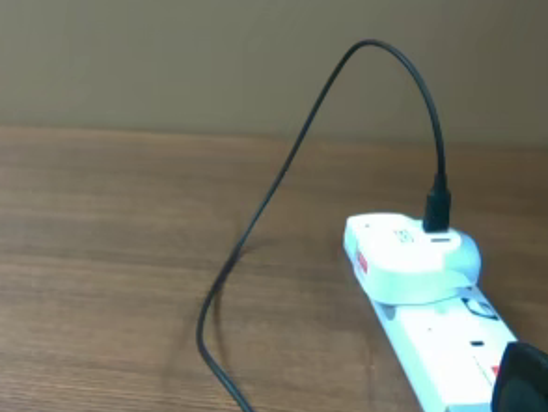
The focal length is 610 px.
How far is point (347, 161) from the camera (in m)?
0.595
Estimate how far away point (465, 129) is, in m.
0.631
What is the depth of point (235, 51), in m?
0.614
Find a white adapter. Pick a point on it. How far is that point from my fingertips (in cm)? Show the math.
Where the fingertips would meet: pixel (203, 369), depth ≈ 9.5 cm
White adapter: pixel (416, 267), depth ≈ 34.9 cm
Forward = object depth - fingertip depth = 34.9 - 9.5 = 25.4 cm
Right of the fingertips ≈ 12.3 cm
Down from the fingertips ≈ 3.5 cm
Total distance = √(forward² + right² + down²) = √(25.4² + 12.3² + 3.5²) = 28.4 cm
